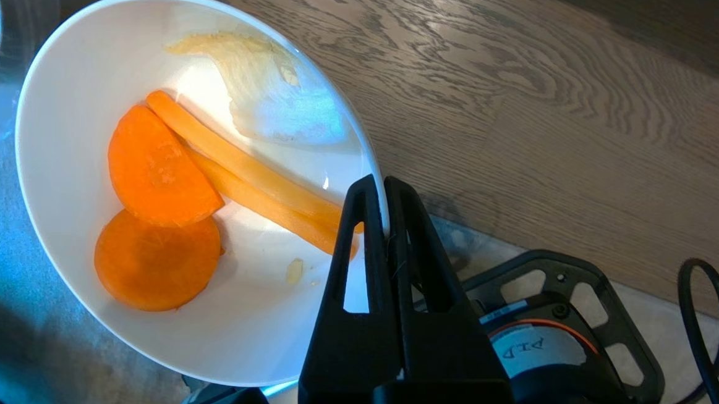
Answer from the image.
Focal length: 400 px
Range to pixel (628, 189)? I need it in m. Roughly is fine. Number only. 0.76
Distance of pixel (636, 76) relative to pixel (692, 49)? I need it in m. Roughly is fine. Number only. 0.09
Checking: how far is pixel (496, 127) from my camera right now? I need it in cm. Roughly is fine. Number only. 75
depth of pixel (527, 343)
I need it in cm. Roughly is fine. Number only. 26
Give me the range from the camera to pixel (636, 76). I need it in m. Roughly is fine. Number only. 0.70
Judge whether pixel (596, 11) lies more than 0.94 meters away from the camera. no
